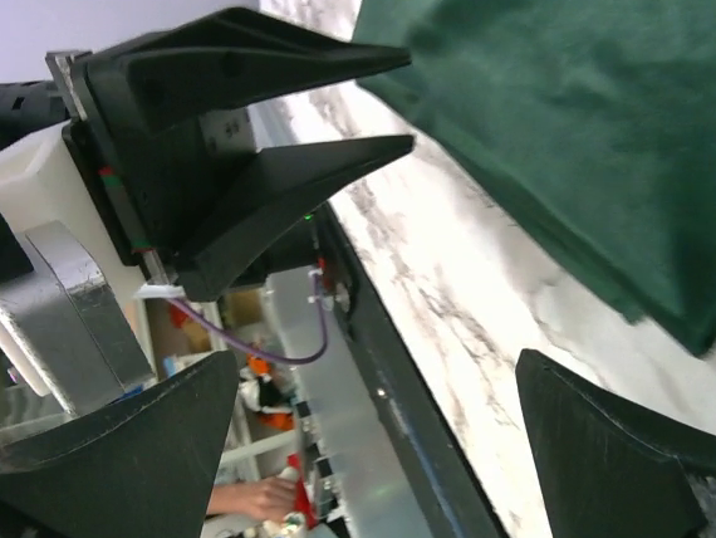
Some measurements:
Q: Which direction in the picture, right or left, would the marble at pixel x=471, y=293 travel if it were pushed directly away from the gripper? Format: JSON
A: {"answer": "right"}
Q: Is the marble at pixel x=471, y=293 farther from the right or left edge of the photo? Format: JSON
A: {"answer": "left"}
